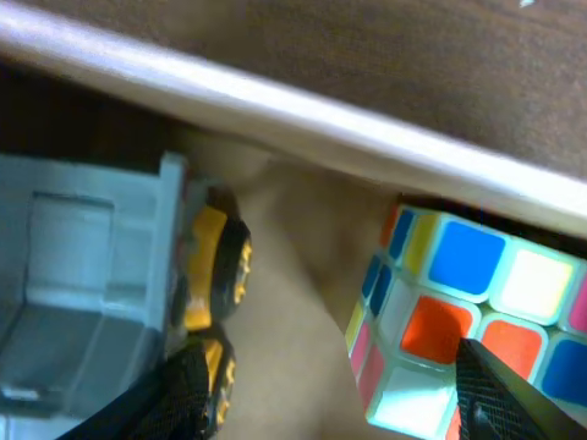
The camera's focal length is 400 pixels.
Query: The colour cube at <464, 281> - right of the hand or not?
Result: yep
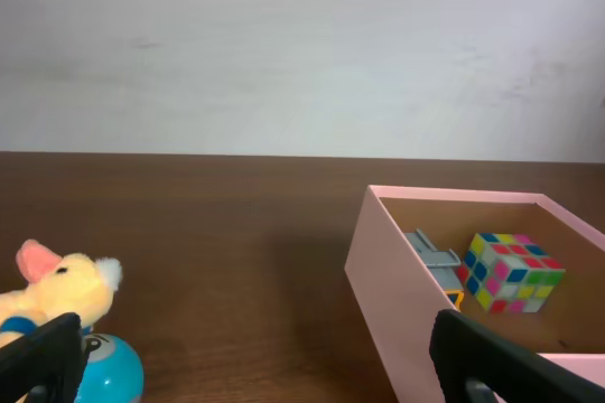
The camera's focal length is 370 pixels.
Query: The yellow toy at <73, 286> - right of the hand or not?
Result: nope
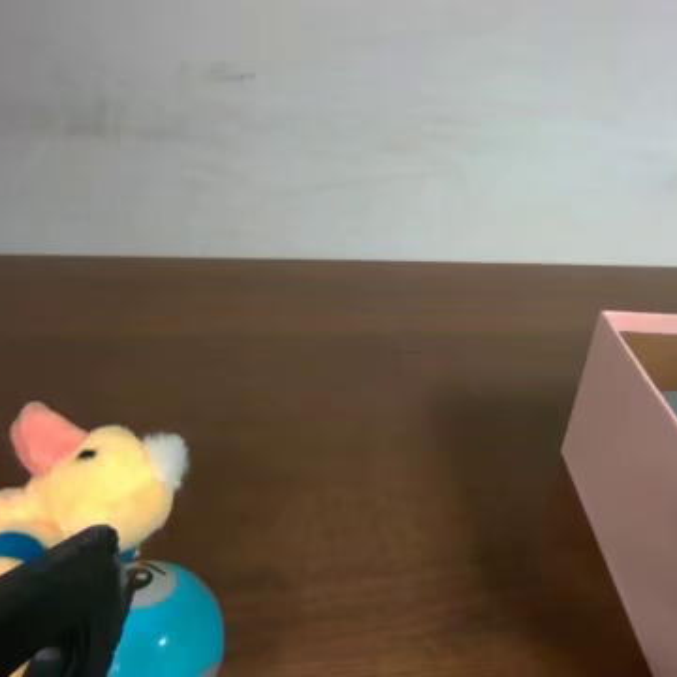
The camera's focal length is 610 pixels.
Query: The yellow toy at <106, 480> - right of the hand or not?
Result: nope
